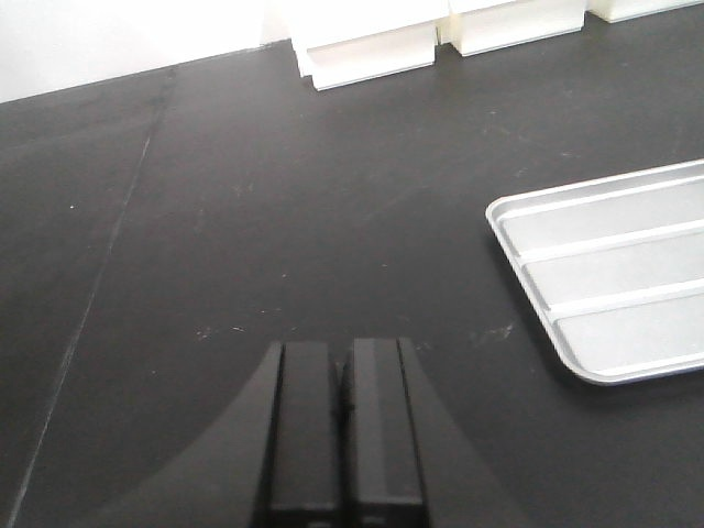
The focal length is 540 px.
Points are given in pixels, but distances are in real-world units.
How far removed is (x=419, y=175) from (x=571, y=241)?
0.419 ft

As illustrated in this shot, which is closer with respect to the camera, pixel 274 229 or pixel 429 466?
pixel 429 466

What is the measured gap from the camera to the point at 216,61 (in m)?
0.720

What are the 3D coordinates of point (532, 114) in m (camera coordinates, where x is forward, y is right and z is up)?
(0.448, 0.156, 0.103)

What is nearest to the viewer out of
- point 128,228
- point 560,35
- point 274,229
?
point 274,229

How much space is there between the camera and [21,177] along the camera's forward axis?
54.5 cm

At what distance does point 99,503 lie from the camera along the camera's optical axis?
245 mm

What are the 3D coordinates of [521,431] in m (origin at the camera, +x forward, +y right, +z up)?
(0.234, 0.077, -0.082)

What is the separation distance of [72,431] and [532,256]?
0.870 feet

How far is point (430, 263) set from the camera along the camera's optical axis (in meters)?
0.329

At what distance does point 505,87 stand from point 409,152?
0.131 metres

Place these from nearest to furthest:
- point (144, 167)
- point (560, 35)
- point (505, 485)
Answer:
point (505, 485)
point (144, 167)
point (560, 35)

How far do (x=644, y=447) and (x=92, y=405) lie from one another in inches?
10.35

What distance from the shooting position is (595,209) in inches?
13.17

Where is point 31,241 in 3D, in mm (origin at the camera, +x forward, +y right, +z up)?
(440, -251, -1)

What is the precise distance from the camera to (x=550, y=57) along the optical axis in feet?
1.739

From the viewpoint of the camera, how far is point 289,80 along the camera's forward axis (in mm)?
616

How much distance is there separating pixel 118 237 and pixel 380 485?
39.1cm

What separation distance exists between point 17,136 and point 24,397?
0.441 meters

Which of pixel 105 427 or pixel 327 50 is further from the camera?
pixel 327 50

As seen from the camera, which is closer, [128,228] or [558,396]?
[558,396]

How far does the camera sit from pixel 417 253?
33.8cm

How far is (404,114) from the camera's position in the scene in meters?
0.494
